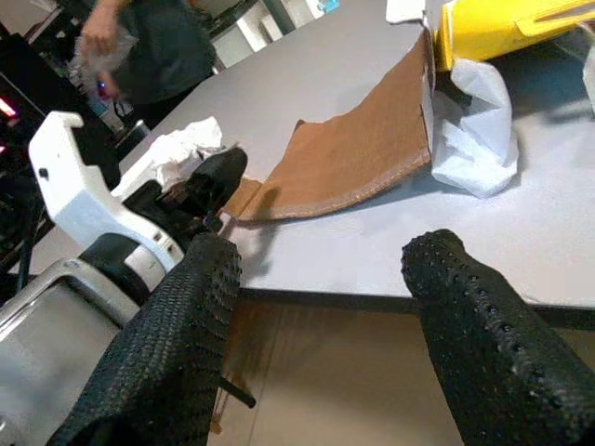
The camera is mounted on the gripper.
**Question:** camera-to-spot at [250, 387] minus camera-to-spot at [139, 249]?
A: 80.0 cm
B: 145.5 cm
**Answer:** A

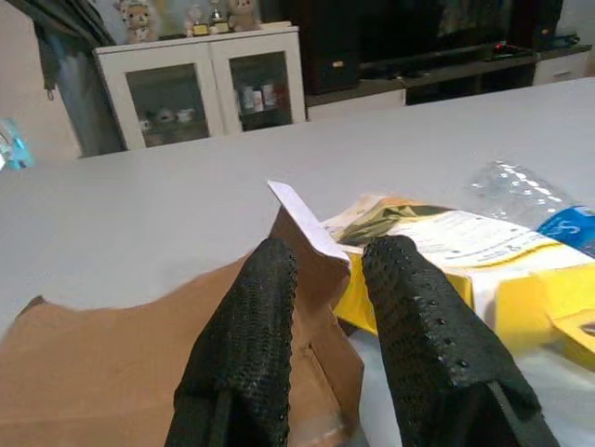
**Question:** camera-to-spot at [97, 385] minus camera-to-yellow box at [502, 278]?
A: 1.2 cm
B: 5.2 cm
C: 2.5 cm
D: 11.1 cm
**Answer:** B

